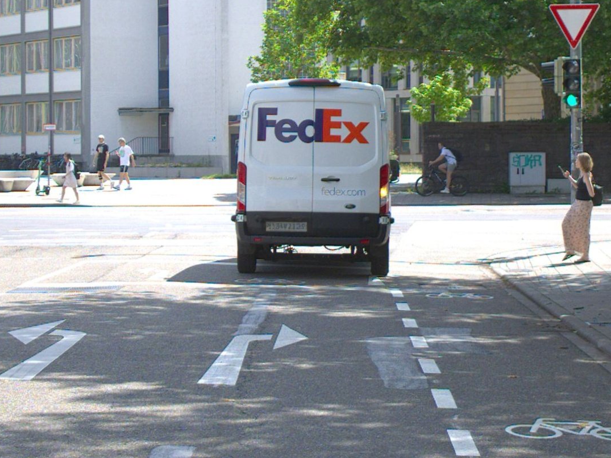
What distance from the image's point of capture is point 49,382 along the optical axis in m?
13.2

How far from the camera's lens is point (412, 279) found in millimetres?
25454

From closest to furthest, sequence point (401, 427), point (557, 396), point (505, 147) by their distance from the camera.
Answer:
point (401, 427)
point (557, 396)
point (505, 147)

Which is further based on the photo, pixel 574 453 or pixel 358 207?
pixel 358 207

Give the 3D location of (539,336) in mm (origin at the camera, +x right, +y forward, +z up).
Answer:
(2095, 17574, -953)

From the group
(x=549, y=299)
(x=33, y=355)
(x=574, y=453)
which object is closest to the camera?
(x=574, y=453)

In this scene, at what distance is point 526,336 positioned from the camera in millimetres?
17568

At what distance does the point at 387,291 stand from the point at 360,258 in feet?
9.33

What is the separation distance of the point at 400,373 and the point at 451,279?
11459mm

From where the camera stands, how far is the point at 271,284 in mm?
23356

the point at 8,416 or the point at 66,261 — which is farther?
the point at 66,261

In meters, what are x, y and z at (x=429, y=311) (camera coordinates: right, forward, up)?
(1.28, 20.19, -0.84)

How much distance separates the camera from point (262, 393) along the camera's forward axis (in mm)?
12803

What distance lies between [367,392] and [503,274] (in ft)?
47.2

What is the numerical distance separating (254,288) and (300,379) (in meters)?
9.28

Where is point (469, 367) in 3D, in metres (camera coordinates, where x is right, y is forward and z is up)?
(1.23, 14.78, -1.04)

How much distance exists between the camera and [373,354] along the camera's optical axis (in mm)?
15562

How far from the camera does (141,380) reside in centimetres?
1337

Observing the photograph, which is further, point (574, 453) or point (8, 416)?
point (8, 416)

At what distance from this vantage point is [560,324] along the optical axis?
1902 centimetres

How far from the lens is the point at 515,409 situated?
1229 centimetres

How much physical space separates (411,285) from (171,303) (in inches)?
180

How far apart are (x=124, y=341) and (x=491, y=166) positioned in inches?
1908
